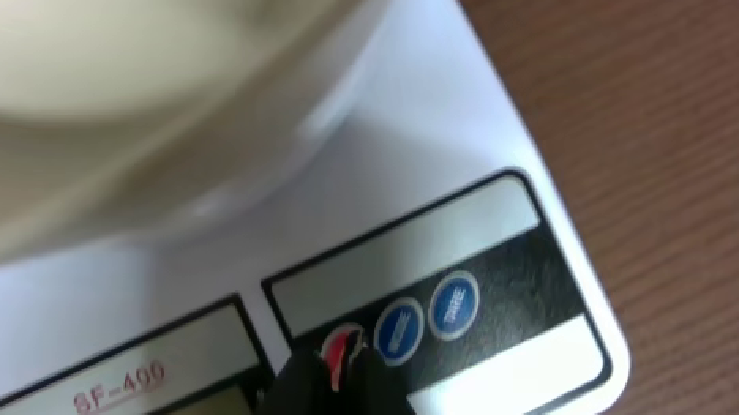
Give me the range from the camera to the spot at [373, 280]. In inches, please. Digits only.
4.7
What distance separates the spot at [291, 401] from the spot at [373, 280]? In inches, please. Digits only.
2.0
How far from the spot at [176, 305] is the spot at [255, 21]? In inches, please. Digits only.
2.7
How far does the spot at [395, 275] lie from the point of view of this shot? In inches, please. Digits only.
4.7
